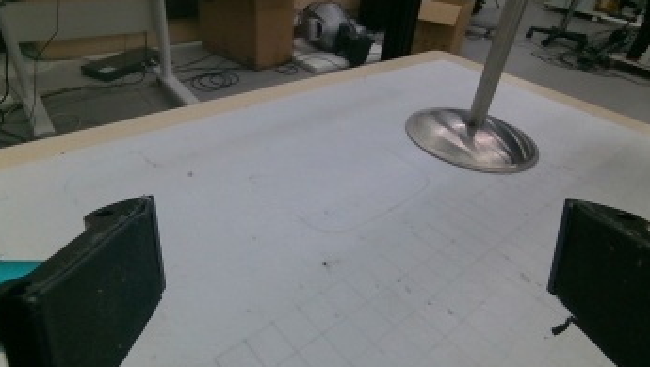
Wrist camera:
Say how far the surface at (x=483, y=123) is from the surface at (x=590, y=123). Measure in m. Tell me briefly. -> The distance is about 0.19 meters.
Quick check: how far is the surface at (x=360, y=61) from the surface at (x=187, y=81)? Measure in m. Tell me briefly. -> Close to 1.02 meters.
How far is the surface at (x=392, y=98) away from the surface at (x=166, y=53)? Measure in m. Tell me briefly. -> approx 1.68 meters
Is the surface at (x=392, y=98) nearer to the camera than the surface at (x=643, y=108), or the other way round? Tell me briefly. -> The surface at (x=392, y=98) is nearer.
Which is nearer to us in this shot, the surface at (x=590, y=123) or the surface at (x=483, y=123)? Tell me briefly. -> It looks like the surface at (x=483, y=123) is nearer.
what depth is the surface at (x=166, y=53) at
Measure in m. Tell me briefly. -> The surface at (x=166, y=53) sits about 1.93 meters away.
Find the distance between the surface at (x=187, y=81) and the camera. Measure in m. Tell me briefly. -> Roughly 2.10 meters.
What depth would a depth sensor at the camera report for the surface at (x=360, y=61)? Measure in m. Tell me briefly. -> 2.47 meters from the camera.
